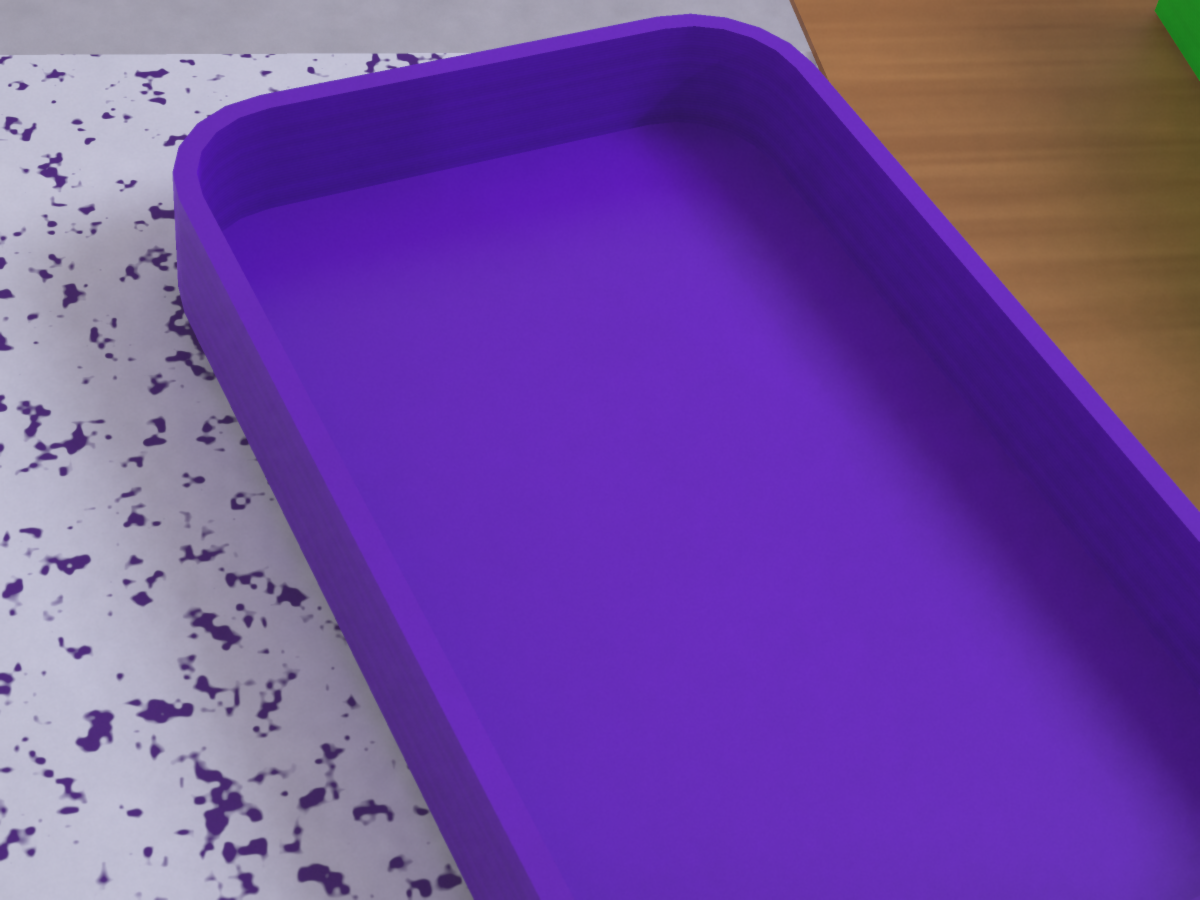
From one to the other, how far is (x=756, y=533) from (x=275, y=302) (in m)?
0.095

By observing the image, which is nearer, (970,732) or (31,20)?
(970,732)

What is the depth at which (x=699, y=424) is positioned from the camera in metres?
0.340

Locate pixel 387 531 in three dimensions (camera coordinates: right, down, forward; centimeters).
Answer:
(-3.4, 1.3, 31.6)

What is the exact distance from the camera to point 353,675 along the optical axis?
0.992 feet

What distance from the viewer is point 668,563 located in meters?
0.319

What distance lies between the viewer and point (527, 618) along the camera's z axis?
30.8 cm

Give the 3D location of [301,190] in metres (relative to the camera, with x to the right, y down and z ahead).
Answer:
(-0.056, -0.048, 0.365)

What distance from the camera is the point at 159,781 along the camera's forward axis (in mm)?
286

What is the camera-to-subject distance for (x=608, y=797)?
287mm

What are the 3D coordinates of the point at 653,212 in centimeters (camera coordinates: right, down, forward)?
(1.0, -4.6, 37.7)

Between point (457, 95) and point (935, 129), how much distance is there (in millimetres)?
107

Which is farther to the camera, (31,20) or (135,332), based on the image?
(31,20)

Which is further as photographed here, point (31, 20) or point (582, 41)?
point (31, 20)

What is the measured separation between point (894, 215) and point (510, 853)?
6.07 inches

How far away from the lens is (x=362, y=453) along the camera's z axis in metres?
0.326

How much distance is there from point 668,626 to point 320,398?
7.3cm

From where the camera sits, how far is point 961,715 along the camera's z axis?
0.305 metres

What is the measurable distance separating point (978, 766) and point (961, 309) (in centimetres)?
8.7

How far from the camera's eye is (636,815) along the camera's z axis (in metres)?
0.286

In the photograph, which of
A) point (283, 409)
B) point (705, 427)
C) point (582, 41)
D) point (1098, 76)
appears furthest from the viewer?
point (1098, 76)

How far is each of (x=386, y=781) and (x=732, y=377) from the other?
0.334ft

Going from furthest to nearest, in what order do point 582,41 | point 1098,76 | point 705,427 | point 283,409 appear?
point 1098,76, point 582,41, point 705,427, point 283,409
